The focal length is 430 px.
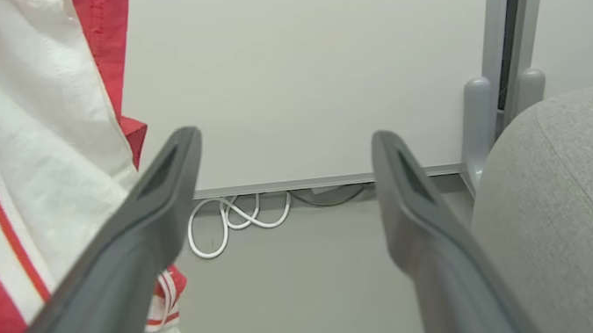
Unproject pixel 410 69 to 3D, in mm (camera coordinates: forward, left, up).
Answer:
(643, -172, 147)

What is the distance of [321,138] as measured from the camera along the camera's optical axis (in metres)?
0.718

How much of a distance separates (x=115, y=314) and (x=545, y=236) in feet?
1.089

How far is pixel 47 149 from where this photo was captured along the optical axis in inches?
7.21

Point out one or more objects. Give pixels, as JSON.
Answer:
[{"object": "looped white cable", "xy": [233, 216]}]

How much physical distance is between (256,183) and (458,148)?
0.353m

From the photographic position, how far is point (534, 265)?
13.02 inches

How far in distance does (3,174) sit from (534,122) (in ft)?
1.339

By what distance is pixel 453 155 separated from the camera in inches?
28.99

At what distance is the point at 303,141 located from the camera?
721 mm

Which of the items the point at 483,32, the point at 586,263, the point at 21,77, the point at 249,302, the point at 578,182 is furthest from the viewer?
the point at 249,302

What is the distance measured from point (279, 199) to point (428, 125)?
32.3cm

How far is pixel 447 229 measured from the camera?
0.076 meters

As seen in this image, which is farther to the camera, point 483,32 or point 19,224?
point 483,32

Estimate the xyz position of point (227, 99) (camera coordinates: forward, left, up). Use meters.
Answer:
(0.679, 0.111, 0.107)

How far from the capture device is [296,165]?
2.469ft

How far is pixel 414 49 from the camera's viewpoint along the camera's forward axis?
0.624 m
